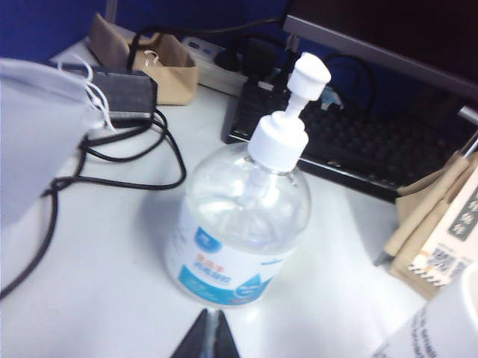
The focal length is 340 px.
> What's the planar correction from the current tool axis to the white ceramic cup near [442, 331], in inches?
right by 3.8 inches, down by 2.1 inches
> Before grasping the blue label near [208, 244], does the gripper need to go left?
yep
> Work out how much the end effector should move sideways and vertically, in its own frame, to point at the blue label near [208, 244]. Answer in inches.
left by 0.6 inches, down by 2.1 inches
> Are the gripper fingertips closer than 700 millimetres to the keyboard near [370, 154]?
yep
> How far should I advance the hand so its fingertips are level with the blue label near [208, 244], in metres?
0.094 metres
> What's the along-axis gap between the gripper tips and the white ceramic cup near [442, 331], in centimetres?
3.6 centimetres
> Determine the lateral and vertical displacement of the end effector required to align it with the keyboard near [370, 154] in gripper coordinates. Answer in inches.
right by 6.4 inches, down by 3.9 inches
